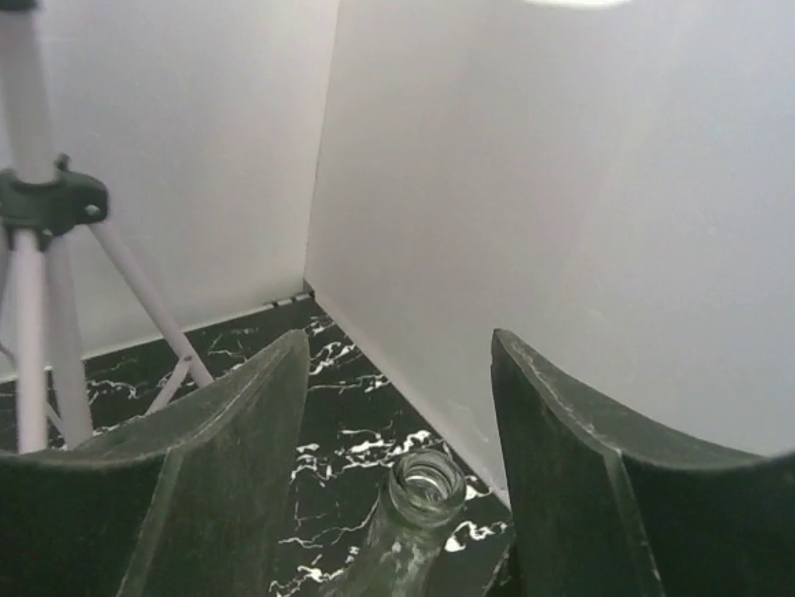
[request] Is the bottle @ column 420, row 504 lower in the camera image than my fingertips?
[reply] yes
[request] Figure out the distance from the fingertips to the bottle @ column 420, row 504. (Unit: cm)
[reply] 7.6 centimeters
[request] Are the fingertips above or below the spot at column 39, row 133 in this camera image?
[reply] below
